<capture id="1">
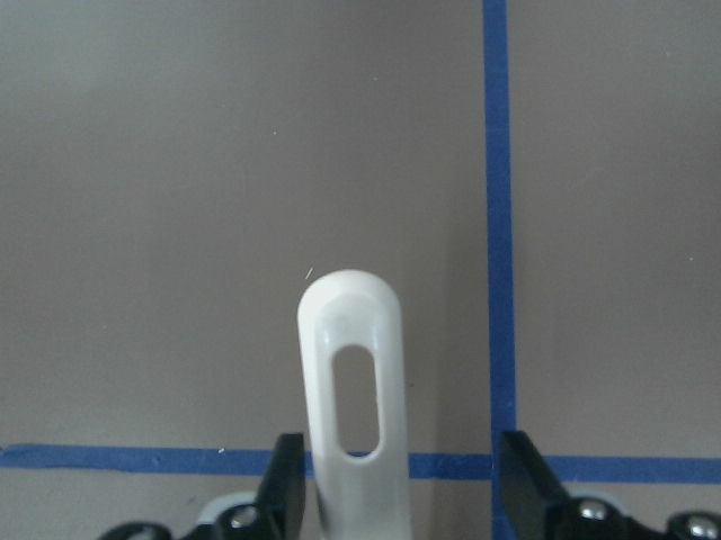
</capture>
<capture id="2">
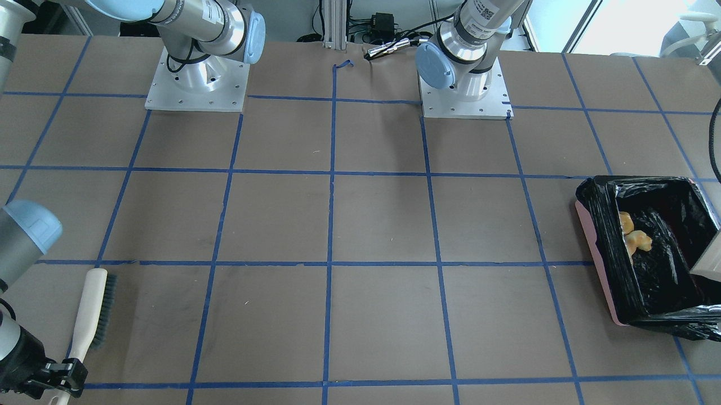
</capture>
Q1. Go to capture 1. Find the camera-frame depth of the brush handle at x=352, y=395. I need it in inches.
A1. 8.0 inches

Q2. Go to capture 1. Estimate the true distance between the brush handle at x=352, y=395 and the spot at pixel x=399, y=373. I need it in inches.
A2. 0.8 inches

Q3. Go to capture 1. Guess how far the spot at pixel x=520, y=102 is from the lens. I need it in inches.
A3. 8.4 inches

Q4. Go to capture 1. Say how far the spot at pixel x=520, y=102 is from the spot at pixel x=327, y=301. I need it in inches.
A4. 4.5 inches

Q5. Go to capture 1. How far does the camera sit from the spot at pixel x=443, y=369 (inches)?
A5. 8.0 inches

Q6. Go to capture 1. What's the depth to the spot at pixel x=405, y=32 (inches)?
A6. 8.5 inches

